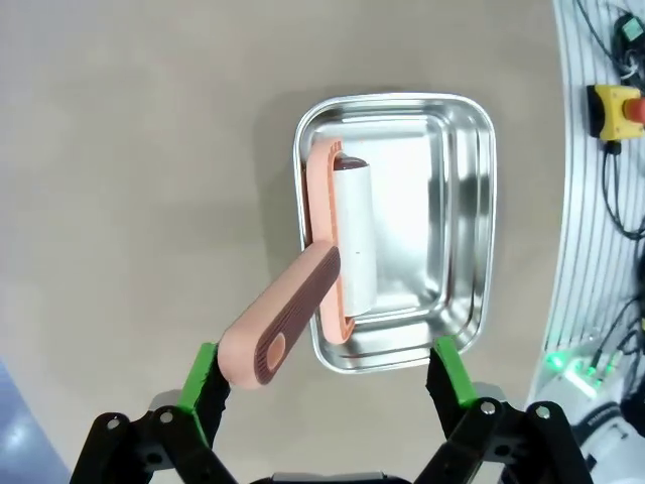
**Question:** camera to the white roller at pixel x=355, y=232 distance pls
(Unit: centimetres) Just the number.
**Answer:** 22.6

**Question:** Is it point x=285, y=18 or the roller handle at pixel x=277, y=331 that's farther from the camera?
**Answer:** point x=285, y=18

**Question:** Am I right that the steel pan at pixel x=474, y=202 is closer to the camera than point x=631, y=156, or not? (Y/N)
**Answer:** Y

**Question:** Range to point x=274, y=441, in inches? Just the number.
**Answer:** 13.3

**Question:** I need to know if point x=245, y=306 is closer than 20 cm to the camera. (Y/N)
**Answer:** N

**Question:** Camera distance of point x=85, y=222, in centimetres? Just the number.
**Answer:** 25.3

